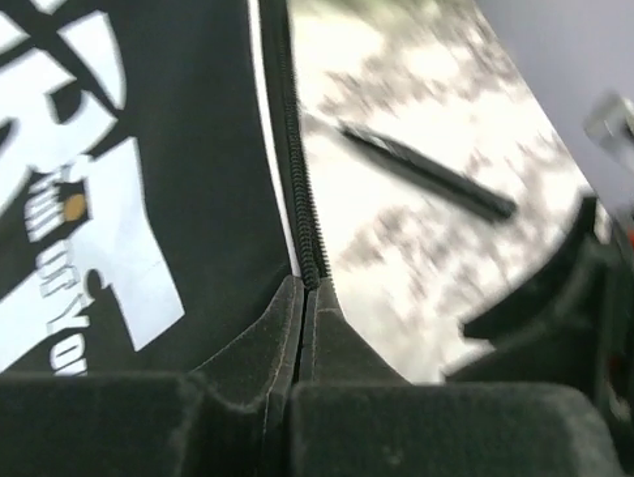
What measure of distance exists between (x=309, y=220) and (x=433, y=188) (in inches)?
14.65

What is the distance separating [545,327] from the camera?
0.801 ft

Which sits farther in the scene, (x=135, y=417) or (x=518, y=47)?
(x=518, y=47)

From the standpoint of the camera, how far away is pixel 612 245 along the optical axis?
0.742ft

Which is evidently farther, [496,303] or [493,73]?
[493,73]

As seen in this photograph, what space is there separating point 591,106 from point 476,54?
17.5cm

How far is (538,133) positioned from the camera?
62.5 cm

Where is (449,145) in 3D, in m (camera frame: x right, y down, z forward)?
(0.141, -0.099, 0.538)

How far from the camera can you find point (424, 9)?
591 mm

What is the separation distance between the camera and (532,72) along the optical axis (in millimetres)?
682

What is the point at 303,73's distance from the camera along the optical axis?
1.548 ft

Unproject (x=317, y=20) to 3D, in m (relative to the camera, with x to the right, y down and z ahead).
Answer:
(0.001, -0.217, 0.503)

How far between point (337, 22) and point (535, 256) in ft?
1.068

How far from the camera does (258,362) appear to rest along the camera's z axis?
0.286 feet

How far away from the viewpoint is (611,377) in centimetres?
23.1

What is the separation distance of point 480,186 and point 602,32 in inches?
11.26

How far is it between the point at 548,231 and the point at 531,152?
0.335 ft

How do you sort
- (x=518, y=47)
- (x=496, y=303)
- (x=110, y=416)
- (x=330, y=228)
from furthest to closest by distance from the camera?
(x=518, y=47) > (x=330, y=228) > (x=496, y=303) > (x=110, y=416)

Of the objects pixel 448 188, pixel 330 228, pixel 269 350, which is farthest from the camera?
pixel 448 188

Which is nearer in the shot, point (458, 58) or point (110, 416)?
point (110, 416)

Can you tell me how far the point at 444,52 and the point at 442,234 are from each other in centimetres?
23.1

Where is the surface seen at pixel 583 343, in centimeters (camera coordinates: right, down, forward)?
(12.6, 4.9, 23.7)

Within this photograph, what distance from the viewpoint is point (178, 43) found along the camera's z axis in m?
0.201
